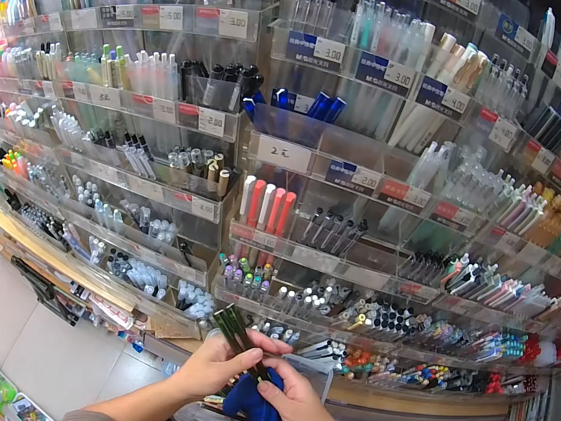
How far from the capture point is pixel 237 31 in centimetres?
24.1

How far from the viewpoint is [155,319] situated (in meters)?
0.496

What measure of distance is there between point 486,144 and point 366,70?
172 millimetres

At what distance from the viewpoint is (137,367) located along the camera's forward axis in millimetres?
1190

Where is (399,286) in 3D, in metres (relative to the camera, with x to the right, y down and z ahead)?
(0.149, 0.093, 0.326)

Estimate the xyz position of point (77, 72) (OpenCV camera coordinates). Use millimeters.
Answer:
(-262, -186, 279)

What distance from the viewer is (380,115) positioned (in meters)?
0.281

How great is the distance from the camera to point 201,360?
0.278 metres

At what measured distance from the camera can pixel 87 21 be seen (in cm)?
25.0

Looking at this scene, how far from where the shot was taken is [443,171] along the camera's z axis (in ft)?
0.940

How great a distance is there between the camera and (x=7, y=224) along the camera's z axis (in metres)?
0.545

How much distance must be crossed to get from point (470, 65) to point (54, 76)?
1.696 feet

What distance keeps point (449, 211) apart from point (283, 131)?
0.201 meters

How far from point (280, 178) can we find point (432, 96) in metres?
0.192

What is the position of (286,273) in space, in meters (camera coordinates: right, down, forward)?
(0.009, 0.089, 0.406)

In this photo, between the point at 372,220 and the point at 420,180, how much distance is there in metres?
0.091

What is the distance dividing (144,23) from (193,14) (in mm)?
66

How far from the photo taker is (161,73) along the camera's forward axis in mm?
253
